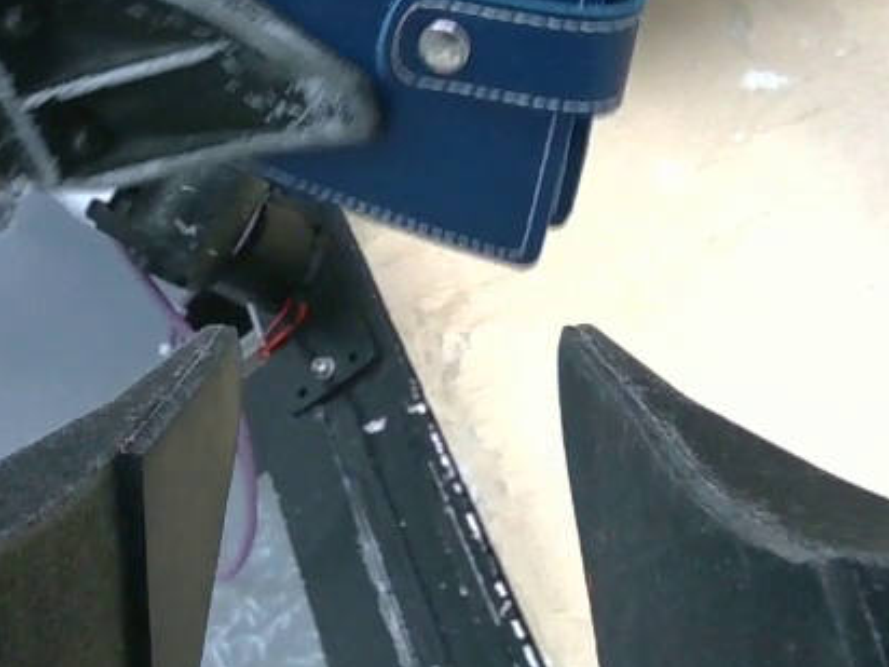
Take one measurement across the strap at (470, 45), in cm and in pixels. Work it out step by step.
True span ≈ 4.6 cm
Endpoints: (380, 45), (633, 45)
Span in the image = 633 - 380 = 253 px
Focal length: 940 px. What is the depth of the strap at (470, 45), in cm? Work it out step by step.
Depth = focal length × true span / span in the image = 940 × 4.6 / 253 = 17.1 cm
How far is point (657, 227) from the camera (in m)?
0.495
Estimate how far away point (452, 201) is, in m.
0.198
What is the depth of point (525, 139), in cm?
18.1
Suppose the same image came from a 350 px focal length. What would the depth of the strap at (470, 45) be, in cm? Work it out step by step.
Depth = focal length × true span / span in the image = 350 × 4.6 / 253 = 6.4 cm
